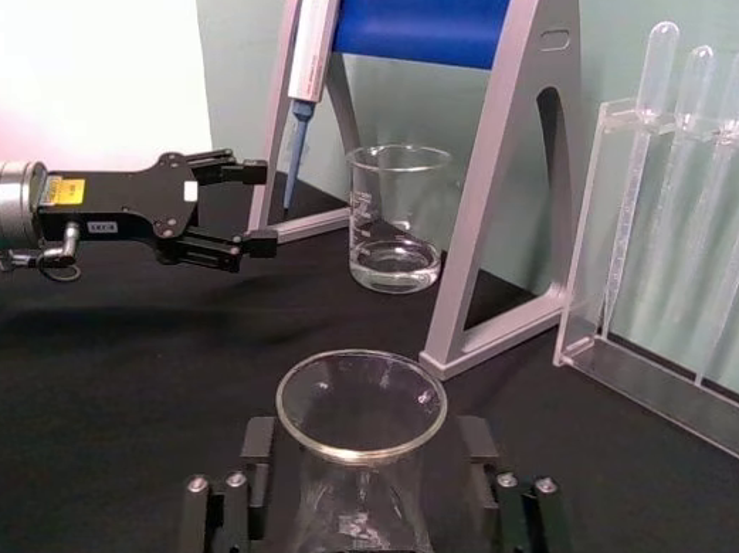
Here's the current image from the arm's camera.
Work out how much farther the surface at (212, 43) lies from the camera than the surface at (450, 99) does. Give it in cm.
=> 39.3 cm
Next: the surface at (193, 319) or the surface at (139, 428), which is closer to the camera?
=> the surface at (139, 428)
Which is farther out, the surface at (397, 219) or the surface at (626, 84)?
=> the surface at (397, 219)
How far does the surface at (626, 84) sit from the surface at (397, 219) in cm?
=> 19.9 cm
Camera distance of the surface at (109, 399) in cm?
=> 36.8 cm
